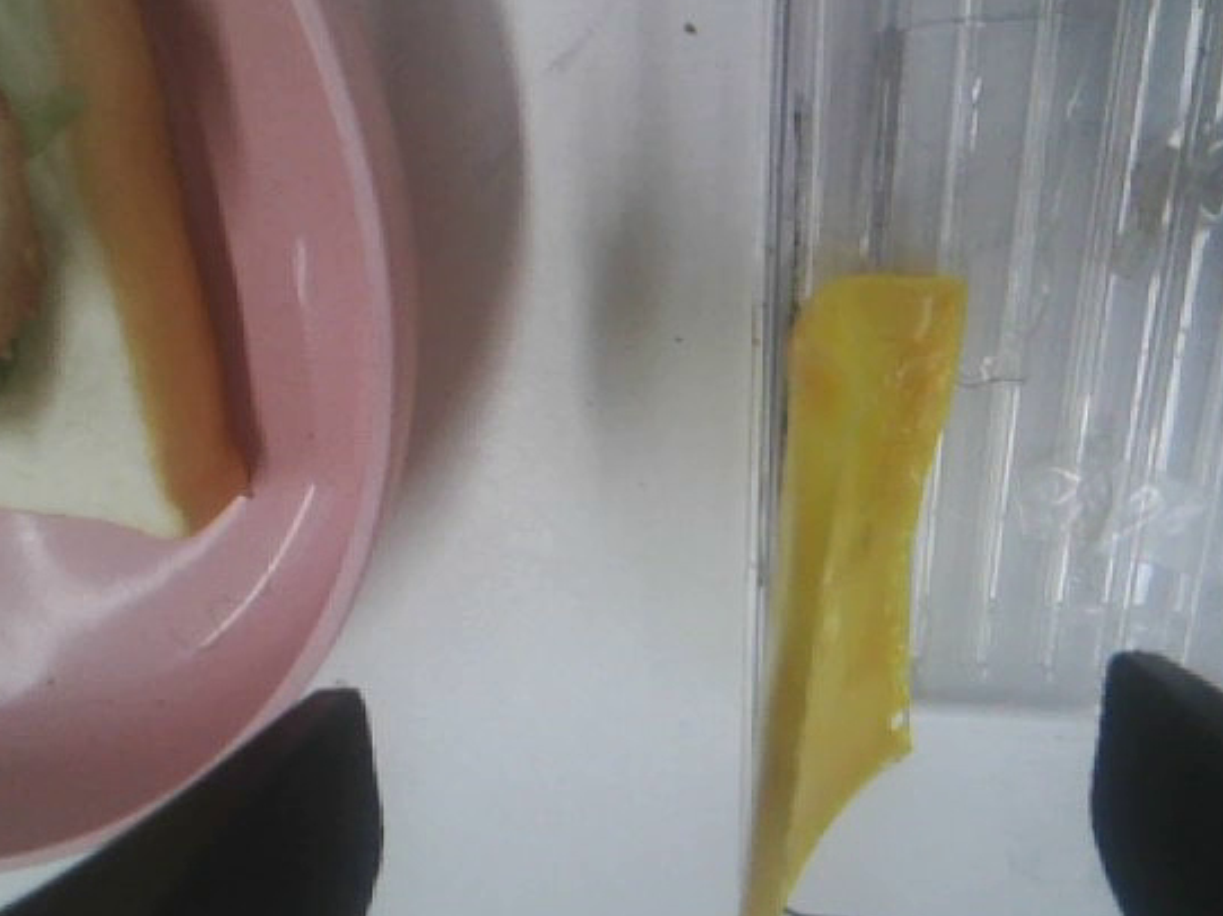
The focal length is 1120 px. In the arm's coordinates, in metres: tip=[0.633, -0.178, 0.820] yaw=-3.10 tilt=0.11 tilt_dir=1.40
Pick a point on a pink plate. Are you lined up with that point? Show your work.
Pink plate: pixel (145, 653)
Spot straight below the gripper: (717, 439)
Offset right in the picture ≈ -0.100 m
Offset up in the picture ≈ -0.040 m
Picture right, in the arm's axes = (cos(yaw), sin(yaw)) = (cos(-3.10), sin(-3.10)) = (-0.999, -0.042)
Picture up, in the arm's axes = (-sin(yaw), cos(yaw)) = (0.042, -0.999)
Move = offset right × picture right + offset up × picture up = -0.100 × (-0.999, -0.042) + (-0.040) × (0.042, -0.999) = (0.098, 0.044) m
Goal = tip + move = (0.633, -0.178) + (0.098, 0.044) = (0.731, -0.134) m
Distance to move = √(0.098² + 0.044²) = 0.107 m
Lined up (within 0.02 m)? 0.107 ≥ 0.02, so no
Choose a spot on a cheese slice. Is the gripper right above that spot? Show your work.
Cheese slice: pixel (878, 337)
Spot straight below the gripper: (717, 439)
Offset right in the picture ≈ 0.024 m
Offset up in the picture ≈ 0.021 m
Picture right, in the arm's axes = (cos(yaw), sin(yaw)) = (cos(-3.10), sin(-3.10)) = (-0.999, -0.042)
Picture up, in the arm's axes = (-sin(yaw), cos(yaw)) = (0.042, -0.999)
Move = offset right × picture right + offset up × picture up = 0.024 × (-0.999, -0.042) + 0.021 × (0.042, -0.999) = (-0.023, -0.022) m
Goal = tip + move = (0.633, -0.178) + (-0.023, -0.022) = (0.610, -0.200) m
Distance to move = √((-0.023)² + (-0.022)²) = 0.032 m
Lined up (within 0.02 m)? 0.032 ≥ 0.02, so no
